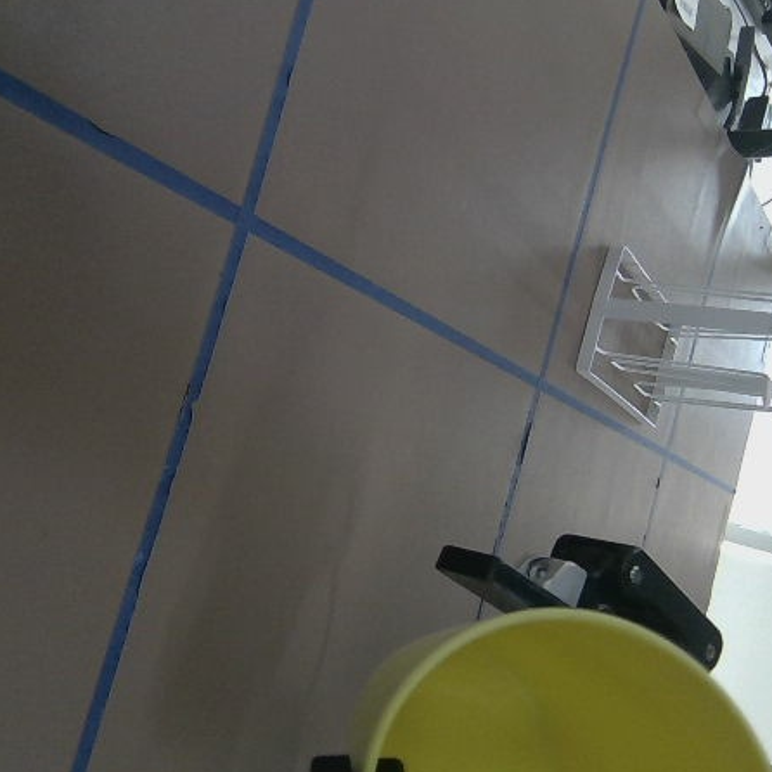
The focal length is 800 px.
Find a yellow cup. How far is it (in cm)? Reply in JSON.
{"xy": [535, 694], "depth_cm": 23.4}
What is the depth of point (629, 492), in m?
0.939
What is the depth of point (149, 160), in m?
0.378
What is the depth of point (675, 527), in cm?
110.3
